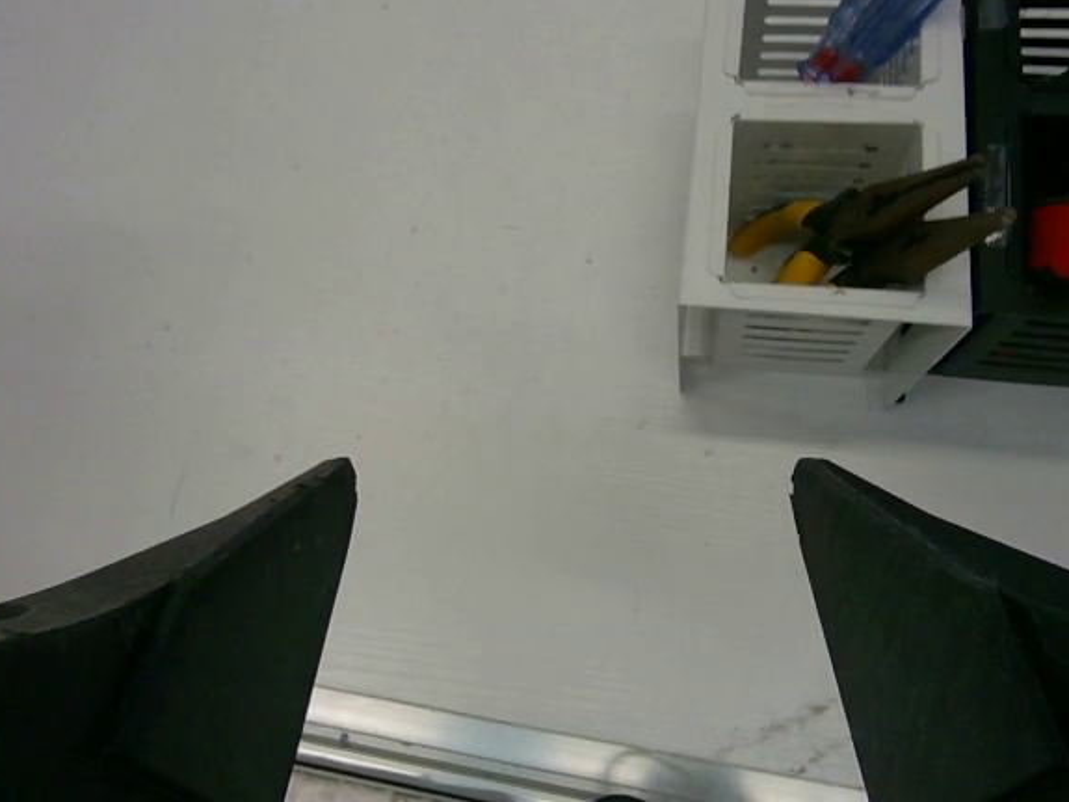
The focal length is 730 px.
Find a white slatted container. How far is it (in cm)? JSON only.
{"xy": [779, 140], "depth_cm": 30.4}
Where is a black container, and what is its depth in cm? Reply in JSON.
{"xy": [1060, 136], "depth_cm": 29.0}
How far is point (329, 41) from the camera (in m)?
0.511
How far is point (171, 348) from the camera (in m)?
0.456
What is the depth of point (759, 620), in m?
0.361
